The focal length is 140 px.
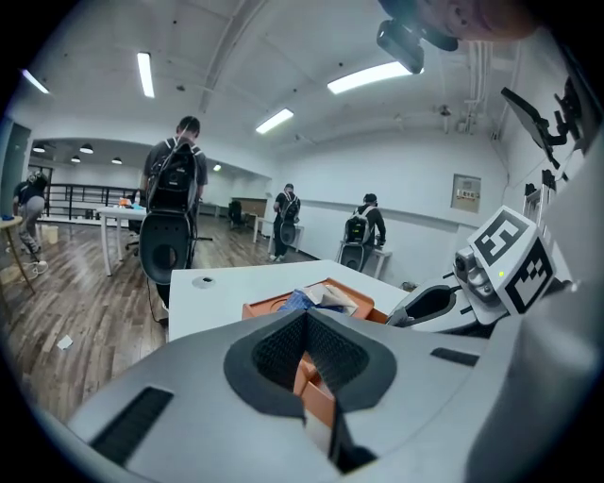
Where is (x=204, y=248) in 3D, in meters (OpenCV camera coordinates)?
(-1.994, 0.176, 2.508)

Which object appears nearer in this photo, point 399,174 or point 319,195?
point 399,174

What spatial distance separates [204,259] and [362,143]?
3.750 meters

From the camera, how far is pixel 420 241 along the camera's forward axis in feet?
6.454

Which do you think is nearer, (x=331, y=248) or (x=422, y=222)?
(x=422, y=222)

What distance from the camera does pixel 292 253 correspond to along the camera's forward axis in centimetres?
365.0

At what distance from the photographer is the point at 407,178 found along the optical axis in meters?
2.037

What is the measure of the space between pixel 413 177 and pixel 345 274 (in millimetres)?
2423

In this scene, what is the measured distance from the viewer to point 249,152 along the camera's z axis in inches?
146.25

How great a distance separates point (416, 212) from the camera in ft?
6.458

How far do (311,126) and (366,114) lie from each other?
135.3 cm

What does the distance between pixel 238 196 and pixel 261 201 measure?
1.184m

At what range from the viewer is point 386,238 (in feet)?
7.744

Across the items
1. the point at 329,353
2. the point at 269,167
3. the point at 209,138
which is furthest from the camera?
the point at 269,167

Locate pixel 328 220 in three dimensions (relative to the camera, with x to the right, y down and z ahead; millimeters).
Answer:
(565, -453, 3254)

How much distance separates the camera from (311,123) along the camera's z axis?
2.782 m

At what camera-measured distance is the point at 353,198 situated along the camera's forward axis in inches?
109.52

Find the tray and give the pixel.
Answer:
[279, 302]
